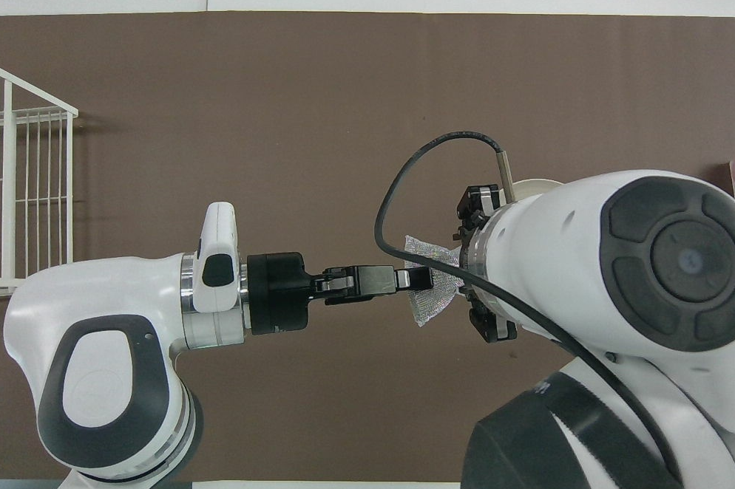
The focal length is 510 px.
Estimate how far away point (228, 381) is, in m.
0.829
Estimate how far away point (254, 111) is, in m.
0.882
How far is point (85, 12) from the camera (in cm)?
91.3
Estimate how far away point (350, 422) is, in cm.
81.8
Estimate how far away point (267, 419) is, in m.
0.819
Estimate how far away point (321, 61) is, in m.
0.891
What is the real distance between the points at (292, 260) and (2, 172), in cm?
52.9
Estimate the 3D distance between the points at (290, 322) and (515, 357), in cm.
48.7
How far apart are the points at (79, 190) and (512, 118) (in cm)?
75.4
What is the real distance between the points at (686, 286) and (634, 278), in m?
0.020
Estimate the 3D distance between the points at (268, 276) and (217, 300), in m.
0.046
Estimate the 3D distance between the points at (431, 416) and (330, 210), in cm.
37.8
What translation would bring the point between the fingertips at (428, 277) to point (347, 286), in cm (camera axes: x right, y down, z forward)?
-7.2, 0.0, -7.9
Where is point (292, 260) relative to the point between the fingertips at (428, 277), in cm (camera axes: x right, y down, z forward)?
-12.5, -2.1, -5.8
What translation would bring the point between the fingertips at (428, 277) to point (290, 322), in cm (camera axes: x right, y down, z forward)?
-12.6, 3.4, -6.3
